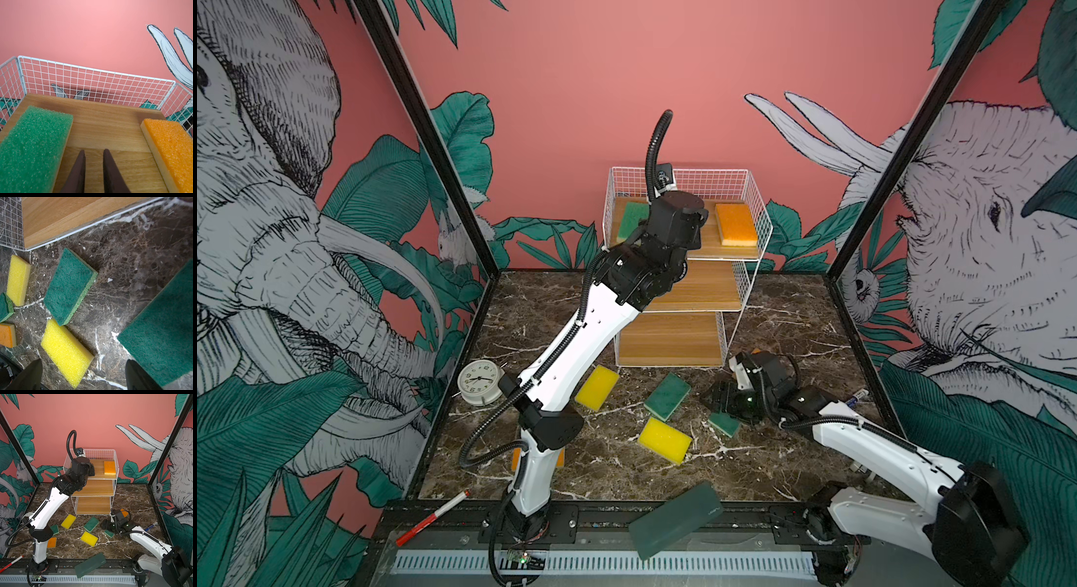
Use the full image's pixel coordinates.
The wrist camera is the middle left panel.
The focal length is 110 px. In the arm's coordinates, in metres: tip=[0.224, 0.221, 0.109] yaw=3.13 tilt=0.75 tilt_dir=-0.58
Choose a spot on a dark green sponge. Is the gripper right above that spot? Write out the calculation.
Dark green sponge: pixel (185, 322)
Where the gripper would land: (116, 336)
Gap right in the picture ≈ 0.070 m
Gap up in the picture ≈ 0.029 m
Picture right, in the arm's axes = (cos(yaw), sin(yaw)) = (cos(3.13), sin(3.13)) = (-1.000, 0.012)
Picture up, in the arm's axes = (-sin(yaw), cos(yaw)) = (-0.012, -1.000)
Move = gap right × picture right + gap up × picture up = 0.070 × (-1.000, 0.012) + 0.029 × (-0.012, -1.000) = (-0.070, -0.028) m
New position = tip + move = (0.224, 0.221) + (-0.070, -0.028) = (0.154, 0.193) m
Distance to move = √((-0.070)² + (-0.028)²) = 0.075 m
Lined up (within 0.02 m)? 0.075 ≥ 0.02, so no
